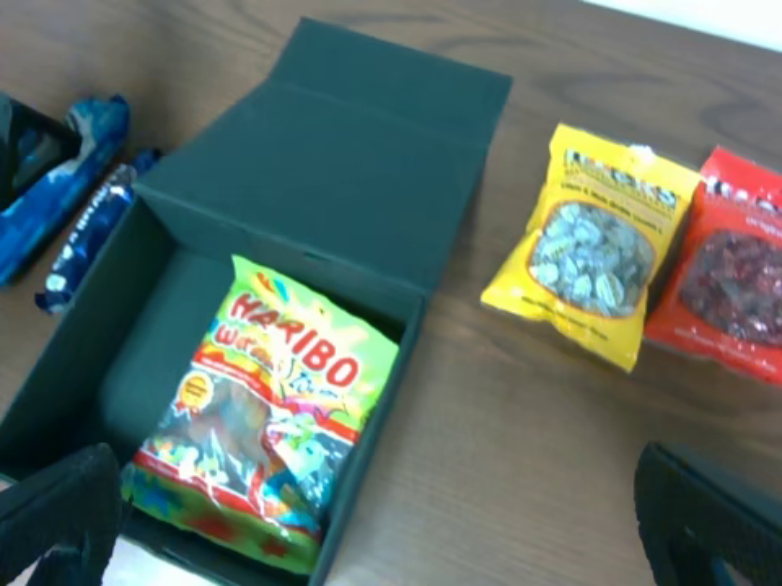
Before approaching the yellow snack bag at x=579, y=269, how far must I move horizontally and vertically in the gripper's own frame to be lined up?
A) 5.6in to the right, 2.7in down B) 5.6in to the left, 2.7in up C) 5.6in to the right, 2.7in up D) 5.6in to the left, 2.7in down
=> A) 5.6in to the right, 2.7in down
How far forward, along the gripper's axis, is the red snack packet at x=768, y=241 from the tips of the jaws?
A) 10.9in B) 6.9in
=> A) 10.9in
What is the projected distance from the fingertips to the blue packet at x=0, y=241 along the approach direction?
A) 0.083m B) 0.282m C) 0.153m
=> B) 0.282m
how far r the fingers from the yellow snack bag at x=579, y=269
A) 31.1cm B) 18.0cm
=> A) 31.1cm
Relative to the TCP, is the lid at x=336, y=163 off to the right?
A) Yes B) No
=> B) No
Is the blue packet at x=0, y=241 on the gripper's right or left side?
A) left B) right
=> A) left
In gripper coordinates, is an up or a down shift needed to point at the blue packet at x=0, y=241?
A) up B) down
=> B) down
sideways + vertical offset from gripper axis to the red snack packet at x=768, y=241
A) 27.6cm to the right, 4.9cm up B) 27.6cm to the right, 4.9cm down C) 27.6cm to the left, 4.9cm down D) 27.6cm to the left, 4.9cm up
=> B) 27.6cm to the right, 4.9cm down
